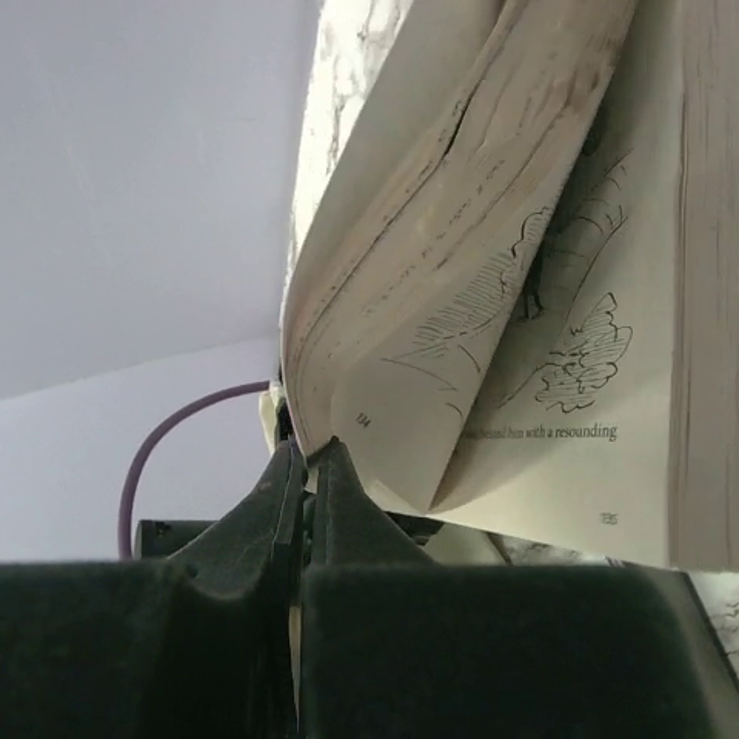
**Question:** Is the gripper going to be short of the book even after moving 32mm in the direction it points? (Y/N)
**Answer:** Y

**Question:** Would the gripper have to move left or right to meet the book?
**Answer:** right

